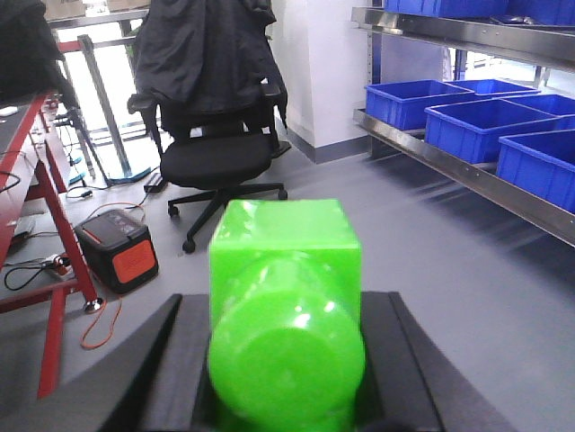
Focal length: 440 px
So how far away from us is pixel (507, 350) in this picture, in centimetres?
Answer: Roughly 142 centimetres
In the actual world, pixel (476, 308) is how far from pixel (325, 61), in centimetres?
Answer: Roughly 142 centimetres
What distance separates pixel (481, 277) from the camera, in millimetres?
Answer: Roughly 1709 millimetres
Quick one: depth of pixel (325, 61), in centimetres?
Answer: Roughly 239 centimetres
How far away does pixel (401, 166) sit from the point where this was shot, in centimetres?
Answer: Roughly 254 centimetres
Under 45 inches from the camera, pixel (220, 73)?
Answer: No
